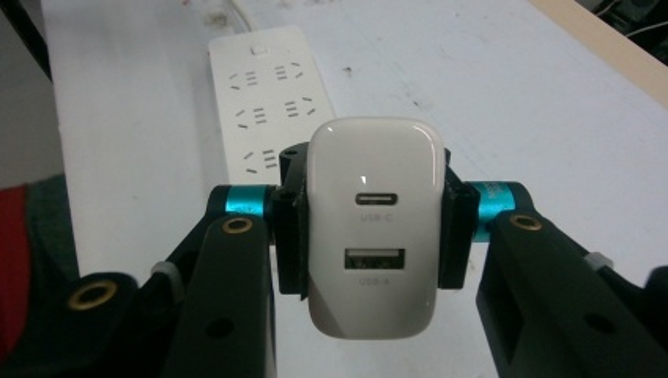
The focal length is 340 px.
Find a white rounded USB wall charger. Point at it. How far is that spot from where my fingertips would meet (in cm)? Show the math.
Where the fingertips would meet: pixel (360, 208), depth ~ 11.2 cm
White rounded USB wall charger: pixel (372, 226), depth ~ 9.1 cm
Forward = object depth - fingertip depth = 9.1 - 11.2 = -2.1 cm
Right of the fingertips ~ 0.2 cm
Down from the fingertips ~ 0.3 cm
Total distance = sqrt(forward**2 + right**2 + down**2) = sqrt((-2.1)**2 + 0.2**2 + 0.3**2) = 2.1 cm
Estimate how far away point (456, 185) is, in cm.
9.2
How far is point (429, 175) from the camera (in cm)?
9.1
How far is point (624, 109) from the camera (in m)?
0.313
